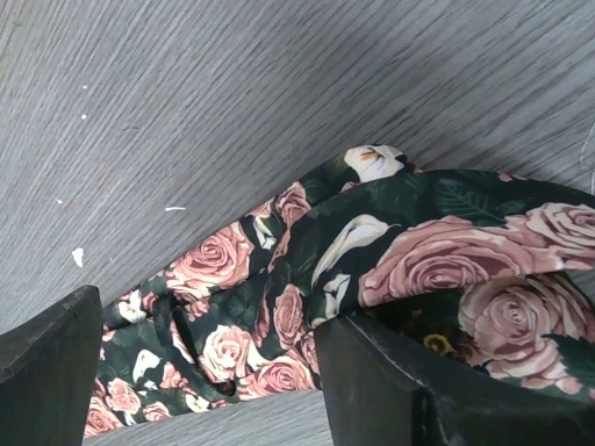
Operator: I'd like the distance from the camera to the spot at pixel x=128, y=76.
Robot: 172 mm
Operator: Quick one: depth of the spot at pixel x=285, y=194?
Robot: 159 mm
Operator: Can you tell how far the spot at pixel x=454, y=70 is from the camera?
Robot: 139 mm
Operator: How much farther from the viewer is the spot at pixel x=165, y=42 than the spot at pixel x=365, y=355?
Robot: 57 mm
